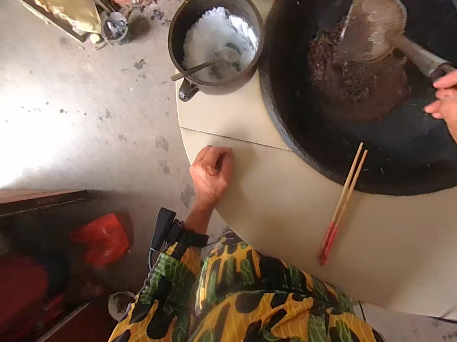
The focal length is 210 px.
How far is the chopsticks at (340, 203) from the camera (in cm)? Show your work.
Edge pixels: (363, 143), (319, 262)
Real span ~ 24.7 cm
Apparent span = sqrt((363 - 319)**2 + (262 - 143)**2) = 127 px
Distance = focal length * real span / apparent span = 210 * 24.7 / 127 = 40.8 cm
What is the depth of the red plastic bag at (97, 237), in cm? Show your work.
Edge pixels: (83, 257), (127, 233)
Real span ~ 31.2 cm
Apparent span = sqrt((127 - 83)**2 + (257 - 233)**2) = 50 px
Distance = focal length * real span / apparent span = 210 * 31.2 / 50 = 131.0 cm
